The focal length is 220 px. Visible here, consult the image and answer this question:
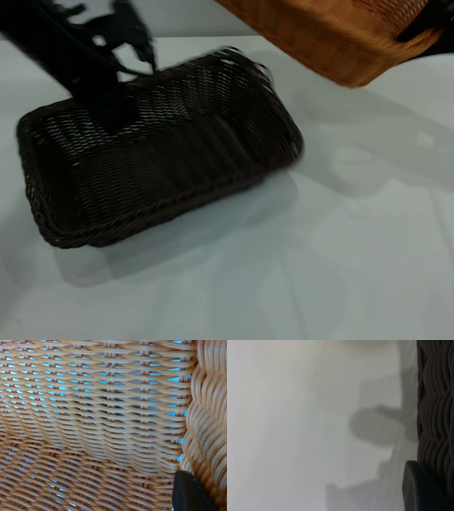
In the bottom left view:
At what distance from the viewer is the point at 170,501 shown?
0.623 feet

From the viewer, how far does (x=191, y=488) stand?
10.1 centimetres

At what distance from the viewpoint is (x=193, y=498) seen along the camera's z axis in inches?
3.68
